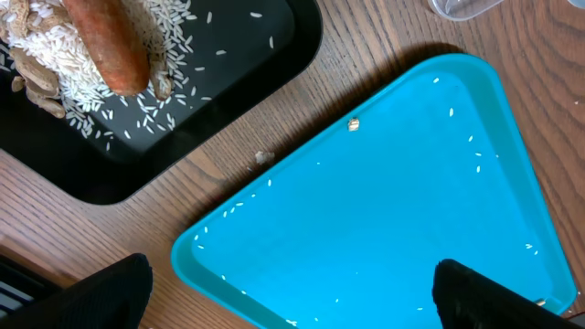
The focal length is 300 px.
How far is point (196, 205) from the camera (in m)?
0.25
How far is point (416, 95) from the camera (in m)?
0.22
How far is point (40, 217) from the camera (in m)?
0.24
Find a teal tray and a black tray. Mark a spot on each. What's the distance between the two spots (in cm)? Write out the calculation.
Teal tray: at (313, 254), depth ≈ 28.9 cm
Black tray: at (98, 175), depth ≈ 20.6 cm
Gap in the image plane ≈ 17.5 cm
Depth gap = 28.9 - 20.6 = 8.3 cm
Straight-line distance = sqrt(gap in the image plane^2 + depth gap^2) = sqrt(17.5^2 + 8.3^2) = 19.4 cm
